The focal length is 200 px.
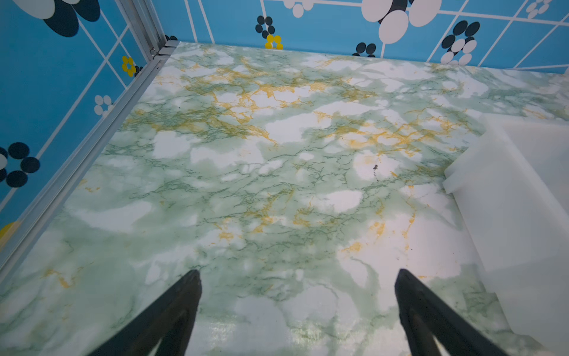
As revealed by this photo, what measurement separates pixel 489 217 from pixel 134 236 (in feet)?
1.066

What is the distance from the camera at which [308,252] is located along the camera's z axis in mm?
185

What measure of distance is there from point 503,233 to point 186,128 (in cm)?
34.3

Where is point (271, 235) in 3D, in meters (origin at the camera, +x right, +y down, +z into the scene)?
(-0.023, 0.062, 0.191)

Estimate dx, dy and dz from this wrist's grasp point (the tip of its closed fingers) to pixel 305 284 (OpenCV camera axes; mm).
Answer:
(10, 44, 76)

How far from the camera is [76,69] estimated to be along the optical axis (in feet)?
0.882

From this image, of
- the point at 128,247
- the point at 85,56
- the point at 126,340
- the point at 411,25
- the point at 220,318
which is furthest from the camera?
the point at 411,25

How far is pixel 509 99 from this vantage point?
347mm

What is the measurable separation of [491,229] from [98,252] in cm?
34.8

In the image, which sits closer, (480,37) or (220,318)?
(220,318)

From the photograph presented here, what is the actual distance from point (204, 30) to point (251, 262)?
41.3 cm

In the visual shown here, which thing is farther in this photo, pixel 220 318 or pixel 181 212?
pixel 181 212

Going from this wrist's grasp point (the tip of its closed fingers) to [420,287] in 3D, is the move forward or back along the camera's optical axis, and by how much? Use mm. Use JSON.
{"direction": "back", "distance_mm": 17}

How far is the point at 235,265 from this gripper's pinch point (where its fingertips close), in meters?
0.101

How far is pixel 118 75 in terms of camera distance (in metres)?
0.332

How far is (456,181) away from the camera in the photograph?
21.5 cm

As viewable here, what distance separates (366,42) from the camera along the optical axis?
0.412 m

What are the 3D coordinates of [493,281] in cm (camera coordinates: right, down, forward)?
(17.1, 9.5, 17.3)

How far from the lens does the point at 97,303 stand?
0.154m

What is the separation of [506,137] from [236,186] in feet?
0.827

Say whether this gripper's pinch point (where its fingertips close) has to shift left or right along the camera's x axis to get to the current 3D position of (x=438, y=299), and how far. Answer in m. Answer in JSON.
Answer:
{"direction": "right", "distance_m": 0.052}

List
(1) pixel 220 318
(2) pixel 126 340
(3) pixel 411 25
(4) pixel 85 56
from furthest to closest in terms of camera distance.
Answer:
1. (3) pixel 411 25
2. (4) pixel 85 56
3. (1) pixel 220 318
4. (2) pixel 126 340

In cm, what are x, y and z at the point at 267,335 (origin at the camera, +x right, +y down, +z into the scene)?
(-2.1, 12.0, 15.0)

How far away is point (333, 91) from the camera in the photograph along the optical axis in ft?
1.053

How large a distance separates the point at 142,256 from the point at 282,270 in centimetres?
12.3

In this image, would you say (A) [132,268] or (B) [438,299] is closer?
(B) [438,299]

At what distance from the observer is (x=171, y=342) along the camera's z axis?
0.079 m
